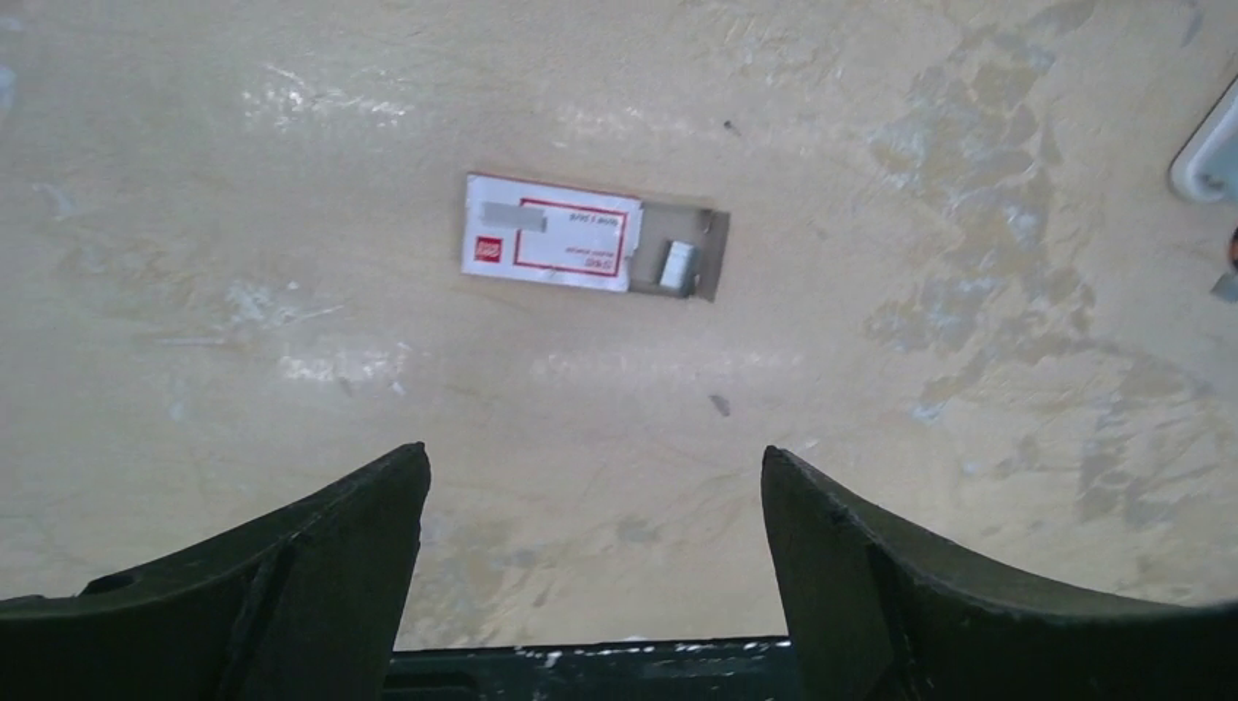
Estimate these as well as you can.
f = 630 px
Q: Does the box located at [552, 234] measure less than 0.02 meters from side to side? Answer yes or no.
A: No.
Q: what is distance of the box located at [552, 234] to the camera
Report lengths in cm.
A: 25.0 centimeters.
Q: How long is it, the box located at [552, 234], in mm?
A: 110 millimeters.
